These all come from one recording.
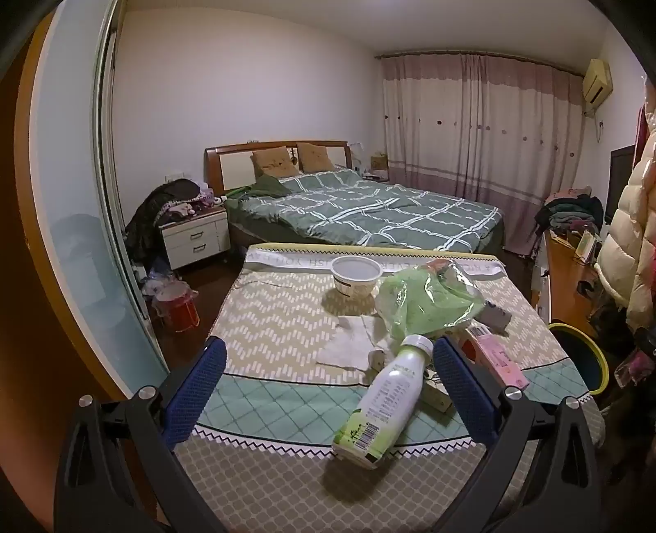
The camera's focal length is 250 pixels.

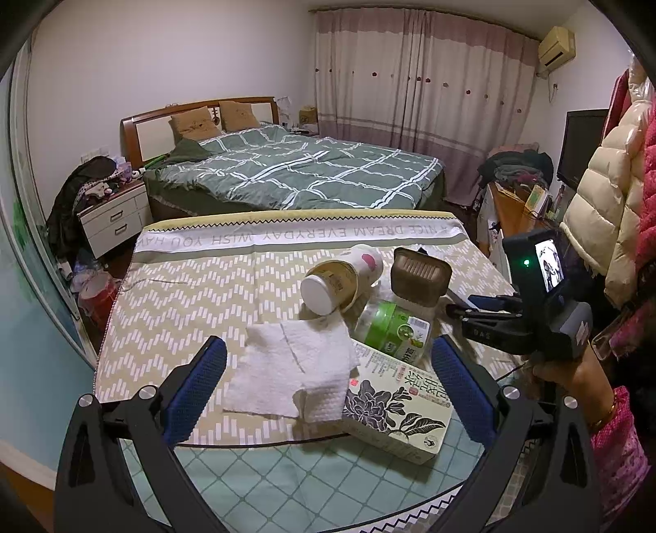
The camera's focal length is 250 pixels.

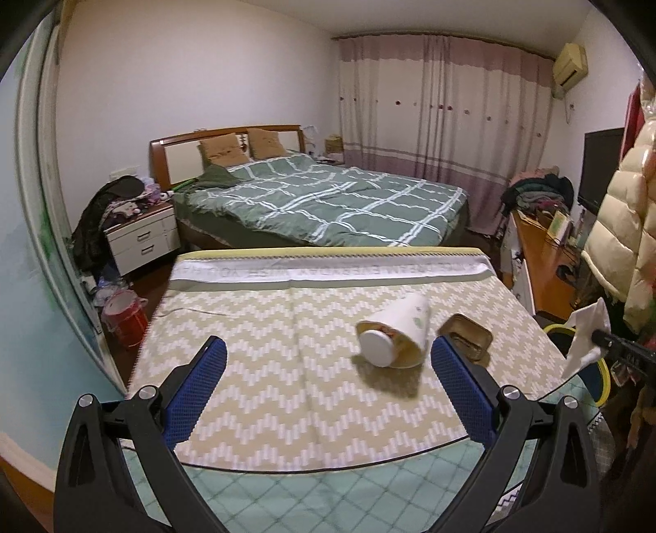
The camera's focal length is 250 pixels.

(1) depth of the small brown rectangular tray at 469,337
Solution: 30.9 cm
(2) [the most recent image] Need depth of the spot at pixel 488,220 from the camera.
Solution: 255.5 cm
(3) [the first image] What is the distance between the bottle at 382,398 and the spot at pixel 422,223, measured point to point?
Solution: 140.6 cm
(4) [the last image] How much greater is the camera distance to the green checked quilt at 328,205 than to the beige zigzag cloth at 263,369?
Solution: 108.2 cm
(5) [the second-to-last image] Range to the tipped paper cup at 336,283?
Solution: 27.2 cm
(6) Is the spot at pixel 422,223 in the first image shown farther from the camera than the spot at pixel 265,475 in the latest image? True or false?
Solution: True
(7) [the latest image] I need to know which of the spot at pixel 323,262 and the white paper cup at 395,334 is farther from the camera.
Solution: The spot at pixel 323,262
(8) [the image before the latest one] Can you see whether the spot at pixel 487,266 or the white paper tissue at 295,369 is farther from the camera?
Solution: The spot at pixel 487,266
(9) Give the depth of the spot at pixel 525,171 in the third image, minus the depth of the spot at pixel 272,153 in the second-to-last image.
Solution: 46.0 cm
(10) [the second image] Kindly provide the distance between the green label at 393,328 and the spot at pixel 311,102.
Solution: 378.9 cm
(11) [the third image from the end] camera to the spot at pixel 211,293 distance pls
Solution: 174.6 cm
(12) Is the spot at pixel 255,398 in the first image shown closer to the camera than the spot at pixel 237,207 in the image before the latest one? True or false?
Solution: True
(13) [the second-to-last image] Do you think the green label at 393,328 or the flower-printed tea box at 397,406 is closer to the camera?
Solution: The flower-printed tea box
